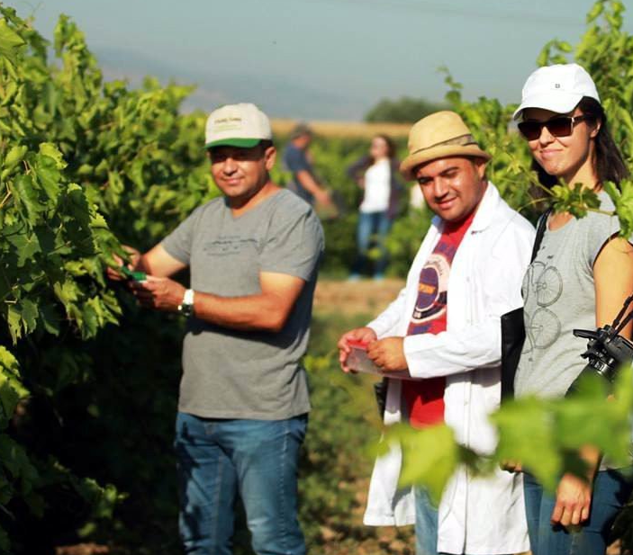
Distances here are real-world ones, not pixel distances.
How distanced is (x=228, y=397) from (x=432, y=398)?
0.80 m

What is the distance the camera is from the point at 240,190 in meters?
6.93

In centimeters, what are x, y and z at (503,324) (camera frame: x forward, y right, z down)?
(560, 50, 12)

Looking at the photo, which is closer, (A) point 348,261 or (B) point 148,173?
(B) point 148,173

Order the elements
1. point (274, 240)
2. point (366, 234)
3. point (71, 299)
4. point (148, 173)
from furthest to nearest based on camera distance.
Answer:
point (366, 234) → point (148, 173) → point (274, 240) → point (71, 299)

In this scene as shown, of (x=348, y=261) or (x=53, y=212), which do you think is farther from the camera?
(x=348, y=261)

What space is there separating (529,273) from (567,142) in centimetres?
39

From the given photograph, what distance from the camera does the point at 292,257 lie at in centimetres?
669

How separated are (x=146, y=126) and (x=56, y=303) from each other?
7.66 feet

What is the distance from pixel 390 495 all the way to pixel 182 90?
166 inches

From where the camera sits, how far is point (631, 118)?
23.7ft

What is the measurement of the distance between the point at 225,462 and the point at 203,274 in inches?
24.6

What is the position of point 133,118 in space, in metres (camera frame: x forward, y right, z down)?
(8.13, -0.71, -0.62)

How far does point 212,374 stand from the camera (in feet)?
22.4

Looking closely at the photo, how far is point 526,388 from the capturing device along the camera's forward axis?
537cm

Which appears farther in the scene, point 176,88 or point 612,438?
point 176,88

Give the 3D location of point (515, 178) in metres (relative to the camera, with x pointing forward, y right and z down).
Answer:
(7.01, 0.66, -0.33)

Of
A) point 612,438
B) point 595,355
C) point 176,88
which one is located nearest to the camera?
point 612,438

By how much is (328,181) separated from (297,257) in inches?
1083

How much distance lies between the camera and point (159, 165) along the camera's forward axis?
8.62 metres

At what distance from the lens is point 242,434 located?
22.0 feet

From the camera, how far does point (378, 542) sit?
32.3ft

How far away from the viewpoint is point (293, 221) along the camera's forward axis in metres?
6.78
